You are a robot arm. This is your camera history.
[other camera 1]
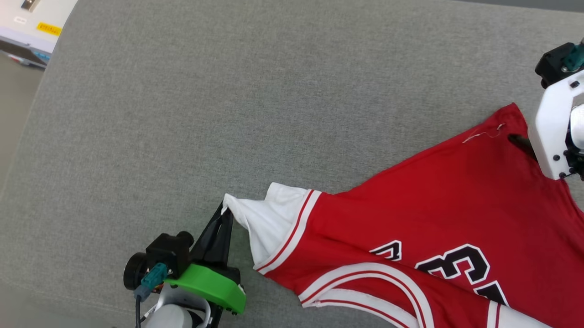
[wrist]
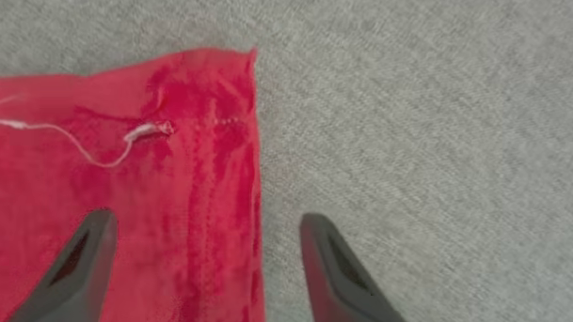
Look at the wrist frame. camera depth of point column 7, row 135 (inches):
4.5
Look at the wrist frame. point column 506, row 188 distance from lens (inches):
6.5
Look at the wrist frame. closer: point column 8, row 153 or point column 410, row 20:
point column 8, row 153
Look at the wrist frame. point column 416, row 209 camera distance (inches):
6.1
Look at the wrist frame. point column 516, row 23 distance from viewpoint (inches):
6.5
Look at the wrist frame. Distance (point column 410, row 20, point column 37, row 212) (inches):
4.9
